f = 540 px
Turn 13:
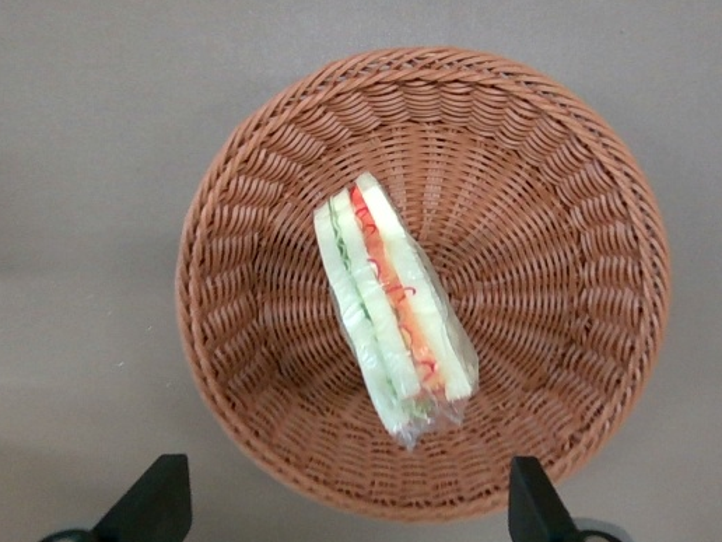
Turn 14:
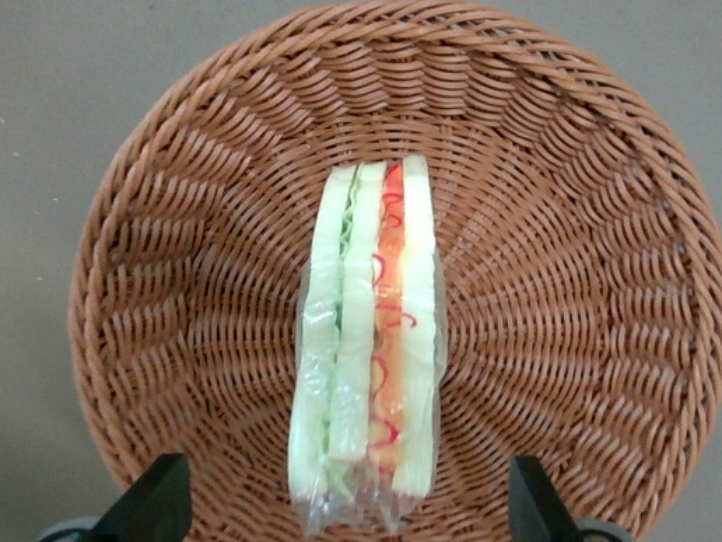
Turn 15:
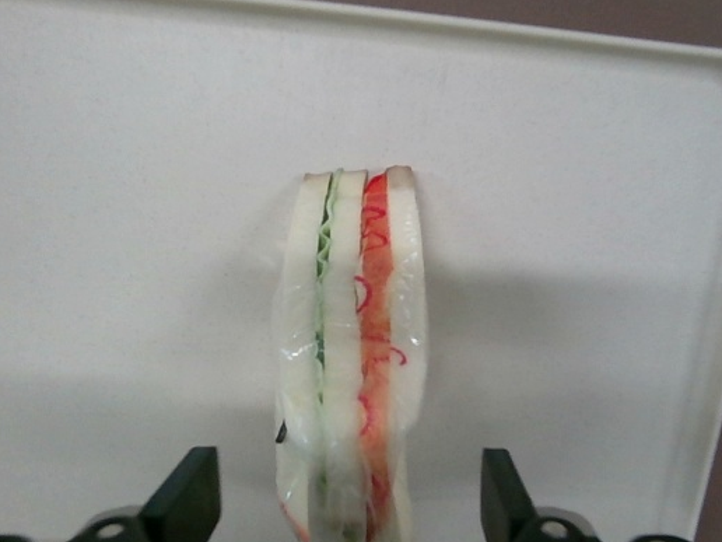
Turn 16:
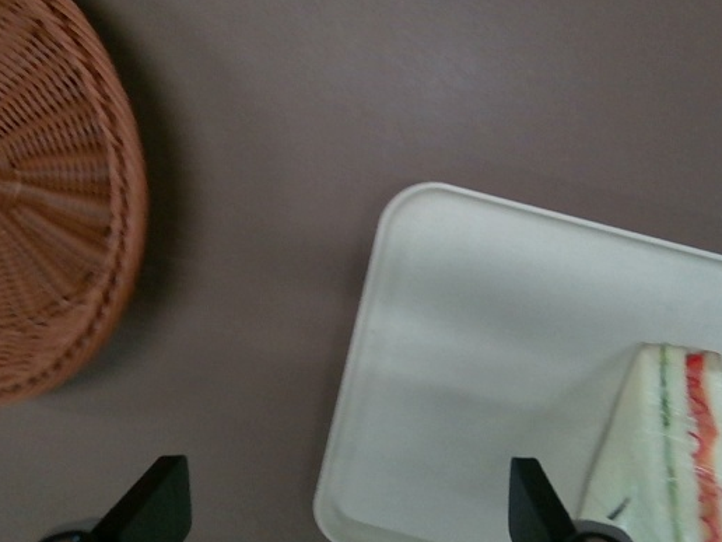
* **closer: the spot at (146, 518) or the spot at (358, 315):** The spot at (146, 518)
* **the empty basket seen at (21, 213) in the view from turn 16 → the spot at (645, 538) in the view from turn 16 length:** 16.9in
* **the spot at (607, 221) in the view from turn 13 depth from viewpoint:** 12.5in
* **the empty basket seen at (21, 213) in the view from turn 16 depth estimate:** 14.5in
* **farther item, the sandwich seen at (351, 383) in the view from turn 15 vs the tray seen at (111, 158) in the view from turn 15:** The tray
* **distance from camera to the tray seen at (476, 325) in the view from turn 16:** 13.5in
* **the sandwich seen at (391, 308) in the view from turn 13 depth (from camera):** 10.8in
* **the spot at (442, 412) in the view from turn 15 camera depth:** 9.9in
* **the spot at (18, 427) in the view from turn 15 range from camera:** 10.0in
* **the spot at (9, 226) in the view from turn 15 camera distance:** 9.4in
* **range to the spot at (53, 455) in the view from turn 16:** 16.6in
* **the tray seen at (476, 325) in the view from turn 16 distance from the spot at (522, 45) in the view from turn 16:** 6.6in
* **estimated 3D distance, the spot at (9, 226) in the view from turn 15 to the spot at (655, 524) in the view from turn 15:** 13.1in
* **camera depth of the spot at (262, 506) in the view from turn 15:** 10.3in
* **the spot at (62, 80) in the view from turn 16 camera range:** 13.5in
